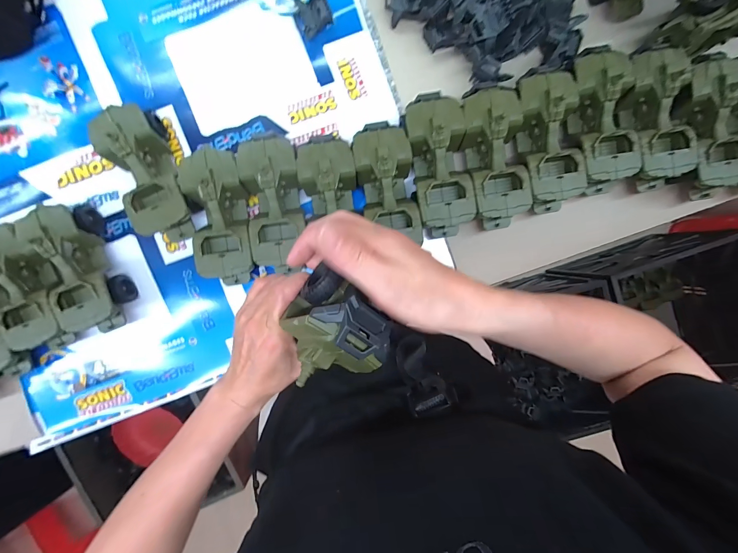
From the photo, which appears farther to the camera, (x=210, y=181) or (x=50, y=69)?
(x=50, y=69)

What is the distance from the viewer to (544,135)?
18.13 inches

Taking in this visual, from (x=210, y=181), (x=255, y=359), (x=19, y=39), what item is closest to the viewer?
(x=255, y=359)

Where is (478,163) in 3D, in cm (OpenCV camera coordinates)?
(16.3, -16.8, 48.9)

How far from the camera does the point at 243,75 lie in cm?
49.8

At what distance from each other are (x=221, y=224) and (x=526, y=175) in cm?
42.7

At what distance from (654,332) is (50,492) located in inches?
59.41

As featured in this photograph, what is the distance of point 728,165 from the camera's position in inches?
17.82

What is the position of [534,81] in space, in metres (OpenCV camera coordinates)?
(0.224, -0.265, 0.444)

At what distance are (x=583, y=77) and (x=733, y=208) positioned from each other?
0.972 m

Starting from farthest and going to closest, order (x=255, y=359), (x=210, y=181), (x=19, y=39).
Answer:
(x=19, y=39) → (x=210, y=181) → (x=255, y=359)

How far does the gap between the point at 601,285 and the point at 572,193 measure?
607mm

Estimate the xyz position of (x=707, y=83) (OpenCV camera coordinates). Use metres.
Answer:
(0.456, -0.260, 0.442)

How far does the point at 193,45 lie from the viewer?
0.494 metres

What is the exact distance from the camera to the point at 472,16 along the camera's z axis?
0.457m

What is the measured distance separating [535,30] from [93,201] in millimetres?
704

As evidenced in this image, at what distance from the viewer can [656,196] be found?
524mm

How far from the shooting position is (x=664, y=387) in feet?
0.747

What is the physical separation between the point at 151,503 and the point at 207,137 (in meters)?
0.468

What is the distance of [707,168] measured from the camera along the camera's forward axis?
1.478 feet

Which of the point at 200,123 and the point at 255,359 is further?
the point at 200,123

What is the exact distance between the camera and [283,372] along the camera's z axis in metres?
0.287
